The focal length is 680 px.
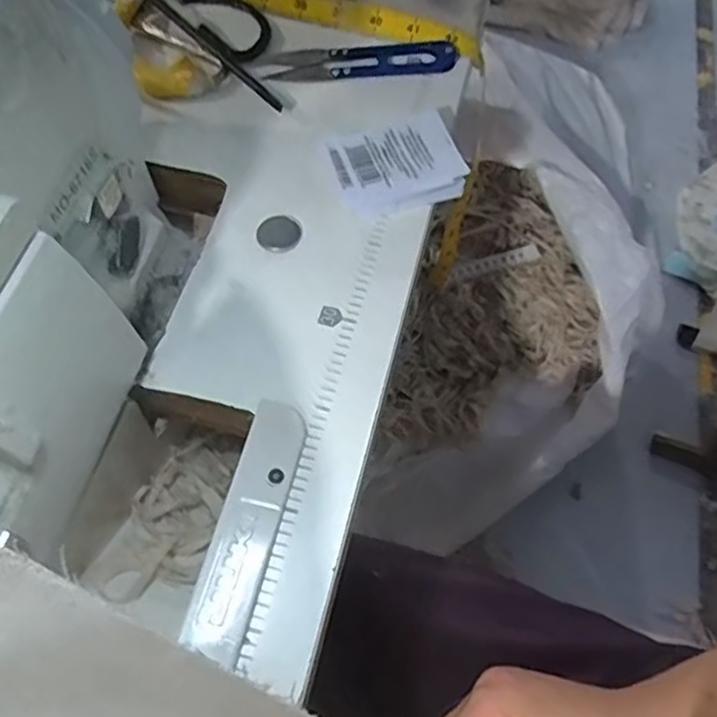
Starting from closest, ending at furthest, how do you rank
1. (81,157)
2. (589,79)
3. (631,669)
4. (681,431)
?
(81,157)
(631,669)
(589,79)
(681,431)

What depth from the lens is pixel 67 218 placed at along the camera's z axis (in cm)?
28.2

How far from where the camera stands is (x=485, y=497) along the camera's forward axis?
2.684ft

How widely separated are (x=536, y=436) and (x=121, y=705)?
63.1cm

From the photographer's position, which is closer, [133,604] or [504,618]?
[133,604]

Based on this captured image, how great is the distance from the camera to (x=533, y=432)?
770mm

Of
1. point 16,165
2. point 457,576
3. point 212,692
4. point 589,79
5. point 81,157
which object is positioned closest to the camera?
point 212,692

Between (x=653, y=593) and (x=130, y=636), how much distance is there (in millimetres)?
992

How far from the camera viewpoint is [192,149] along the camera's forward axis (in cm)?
39.3

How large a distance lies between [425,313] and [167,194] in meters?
0.384

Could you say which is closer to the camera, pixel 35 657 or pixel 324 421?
pixel 35 657

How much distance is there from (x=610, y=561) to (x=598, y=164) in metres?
0.595

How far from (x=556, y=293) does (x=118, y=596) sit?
0.556 m

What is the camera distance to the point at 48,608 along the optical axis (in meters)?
0.189

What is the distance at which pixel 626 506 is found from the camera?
3.489 feet

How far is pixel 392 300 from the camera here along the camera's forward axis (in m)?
0.342

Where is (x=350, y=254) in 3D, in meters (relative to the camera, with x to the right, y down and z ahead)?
(-0.004, -0.054, 0.353)

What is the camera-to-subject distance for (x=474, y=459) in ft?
2.591

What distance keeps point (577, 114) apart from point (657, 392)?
57.8 centimetres

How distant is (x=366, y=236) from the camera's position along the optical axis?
0.357 m

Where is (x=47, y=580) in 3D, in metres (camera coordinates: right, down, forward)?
(-0.087, 0.062, 0.190)

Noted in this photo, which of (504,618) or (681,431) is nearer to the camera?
(504,618)

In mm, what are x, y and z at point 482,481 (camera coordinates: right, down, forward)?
(148, 147, 805)
